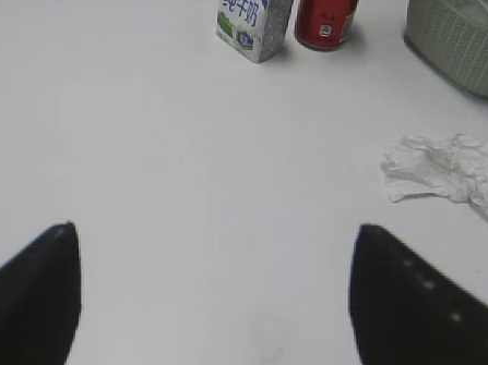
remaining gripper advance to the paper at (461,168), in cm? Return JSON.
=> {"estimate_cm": 28.4}
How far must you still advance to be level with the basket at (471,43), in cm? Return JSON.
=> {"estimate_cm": 35.9}
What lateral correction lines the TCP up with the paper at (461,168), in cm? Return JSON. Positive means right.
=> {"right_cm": 19.9}
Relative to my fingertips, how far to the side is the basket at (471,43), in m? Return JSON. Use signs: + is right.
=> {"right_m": 0.226}
